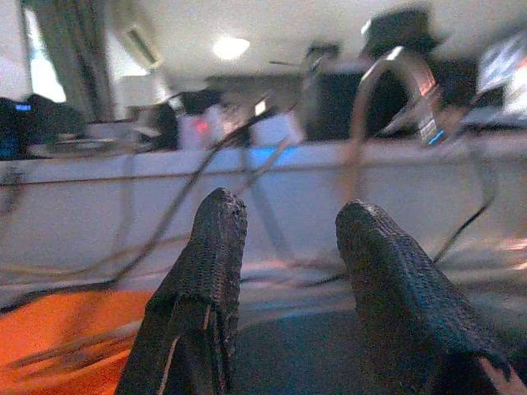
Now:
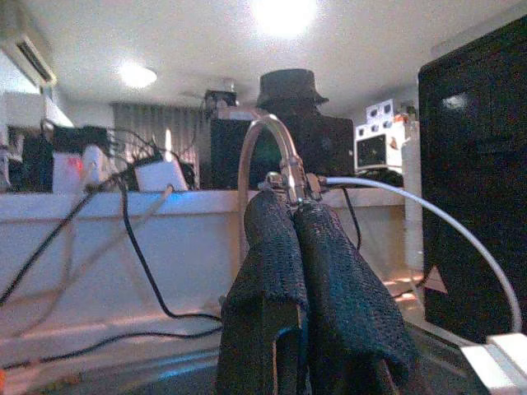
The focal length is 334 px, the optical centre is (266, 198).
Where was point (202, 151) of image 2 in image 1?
[308, 107]
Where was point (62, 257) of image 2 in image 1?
[194, 207]
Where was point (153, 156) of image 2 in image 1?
[267, 112]
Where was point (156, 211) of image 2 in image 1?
[273, 164]
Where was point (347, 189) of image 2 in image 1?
[472, 138]
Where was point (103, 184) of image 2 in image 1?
[223, 142]
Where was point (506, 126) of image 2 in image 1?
out of view
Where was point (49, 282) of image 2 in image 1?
[185, 229]
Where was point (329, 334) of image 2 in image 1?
on the gripper
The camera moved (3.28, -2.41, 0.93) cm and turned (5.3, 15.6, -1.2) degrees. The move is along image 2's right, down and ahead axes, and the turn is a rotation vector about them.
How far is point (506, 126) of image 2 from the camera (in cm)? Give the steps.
In image 1: out of view, so can't triangulate
Depth ≈ 43.4 cm
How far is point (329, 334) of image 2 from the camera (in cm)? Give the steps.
In image 1: it moves with the camera, so can't triangulate
Depth ≈ 5.8 cm
